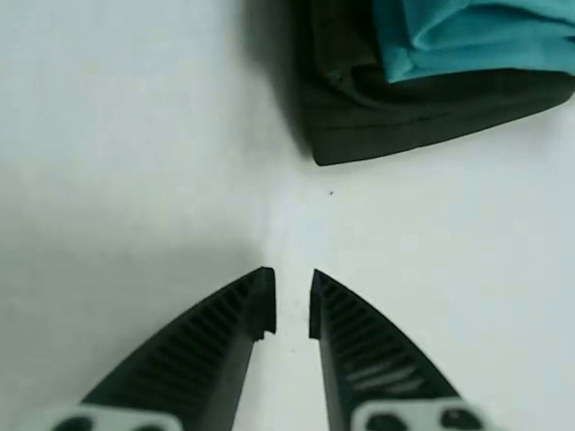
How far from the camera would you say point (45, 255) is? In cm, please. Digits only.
12.3
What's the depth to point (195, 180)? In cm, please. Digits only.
13.8
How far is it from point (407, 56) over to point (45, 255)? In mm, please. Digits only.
110
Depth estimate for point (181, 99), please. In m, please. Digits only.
0.138
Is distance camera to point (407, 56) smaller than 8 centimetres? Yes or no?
No.
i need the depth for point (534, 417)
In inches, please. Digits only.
7.1
